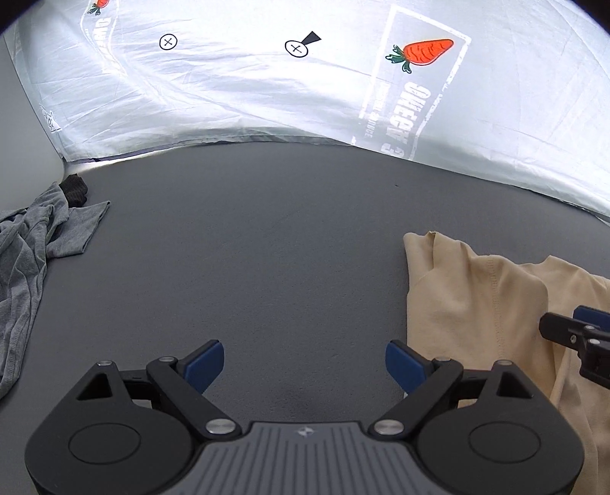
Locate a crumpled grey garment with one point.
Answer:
[34,248]

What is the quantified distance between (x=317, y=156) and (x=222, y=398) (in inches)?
12.05

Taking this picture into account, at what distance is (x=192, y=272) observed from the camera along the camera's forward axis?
0.245 metres

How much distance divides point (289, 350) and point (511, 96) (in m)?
0.342

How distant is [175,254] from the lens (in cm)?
26.0

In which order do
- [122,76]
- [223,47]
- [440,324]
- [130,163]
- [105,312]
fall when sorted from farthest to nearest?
[130,163]
[122,76]
[223,47]
[105,312]
[440,324]

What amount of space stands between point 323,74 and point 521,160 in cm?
27.9

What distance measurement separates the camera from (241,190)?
0.314m

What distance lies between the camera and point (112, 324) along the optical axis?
0.704 ft

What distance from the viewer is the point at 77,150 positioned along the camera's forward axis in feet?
1.336

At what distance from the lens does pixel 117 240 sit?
283 mm

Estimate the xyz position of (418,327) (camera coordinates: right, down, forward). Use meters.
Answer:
(0.078, 0.033, 0.182)

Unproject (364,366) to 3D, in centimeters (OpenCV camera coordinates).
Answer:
(4.1, 6.1, 18.5)

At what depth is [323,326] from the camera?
206mm

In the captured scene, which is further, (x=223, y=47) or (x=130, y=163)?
(x=130, y=163)

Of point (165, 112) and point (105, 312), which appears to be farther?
point (165, 112)

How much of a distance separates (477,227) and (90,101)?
2.118 ft

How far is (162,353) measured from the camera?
0.647 feet
